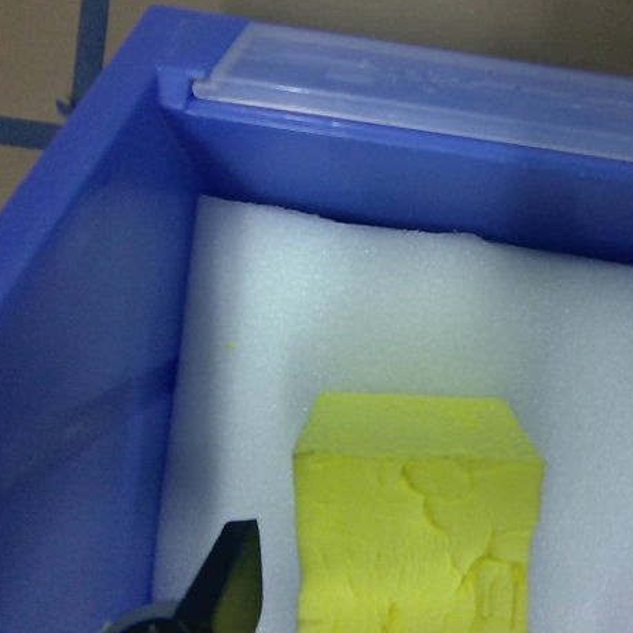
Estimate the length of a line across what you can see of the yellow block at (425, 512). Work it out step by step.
True size ≈ 5.5 cm
Edge pixels: (297, 512), (538, 512)
Size in the image = 538 - 297 = 241 px
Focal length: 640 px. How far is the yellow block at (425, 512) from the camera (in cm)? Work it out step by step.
Distance = focal length * true size / size in the image = 640 * 5.5 / 241 = 14.6 cm
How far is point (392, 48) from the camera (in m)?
0.192
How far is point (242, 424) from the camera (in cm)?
20.2
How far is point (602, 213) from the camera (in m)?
0.182
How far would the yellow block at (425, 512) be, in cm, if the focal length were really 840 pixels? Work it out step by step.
Distance = focal length * true size / size in the image = 840 * 5.5 / 241 = 19.2 cm
